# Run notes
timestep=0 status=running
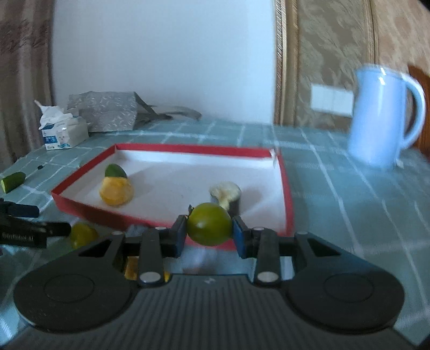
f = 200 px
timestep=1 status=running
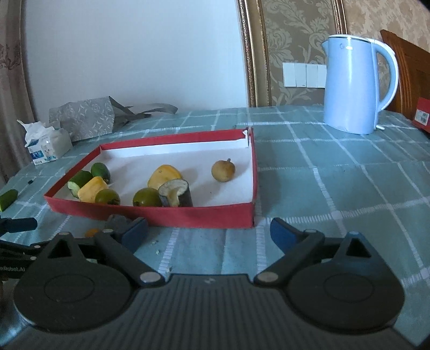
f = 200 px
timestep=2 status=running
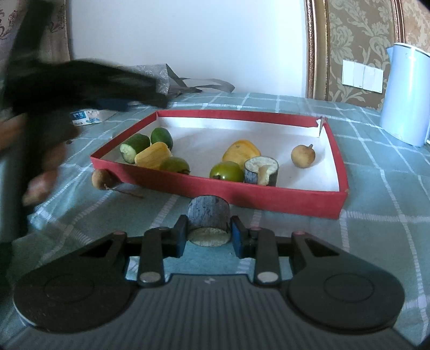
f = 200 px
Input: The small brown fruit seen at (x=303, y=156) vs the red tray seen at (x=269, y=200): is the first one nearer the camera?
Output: Nope
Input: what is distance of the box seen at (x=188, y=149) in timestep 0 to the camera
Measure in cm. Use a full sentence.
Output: The distance between the lens and the box seen at (x=188, y=149) in timestep 0 is 36.3 centimetres.
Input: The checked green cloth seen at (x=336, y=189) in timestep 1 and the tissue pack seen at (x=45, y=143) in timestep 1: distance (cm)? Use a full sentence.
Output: The distance of the checked green cloth seen at (x=336, y=189) in timestep 1 from the tissue pack seen at (x=45, y=143) in timestep 1 is about 68.6 centimetres.
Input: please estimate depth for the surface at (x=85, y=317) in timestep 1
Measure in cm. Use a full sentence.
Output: Relative to the camera, the surface at (x=85, y=317) in timestep 1 sits at a depth of 3.3 centimetres.
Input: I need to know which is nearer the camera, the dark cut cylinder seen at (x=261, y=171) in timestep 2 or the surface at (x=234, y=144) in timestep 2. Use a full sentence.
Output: Of the surface at (x=234, y=144) in timestep 2 and the dark cut cylinder seen at (x=261, y=171) in timestep 2, the one nearer the lens is the dark cut cylinder seen at (x=261, y=171) in timestep 2.
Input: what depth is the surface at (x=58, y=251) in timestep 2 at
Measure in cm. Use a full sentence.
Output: The camera depth at the surface at (x=58, y=251) in timestep 2 is 15.3 centimetres.
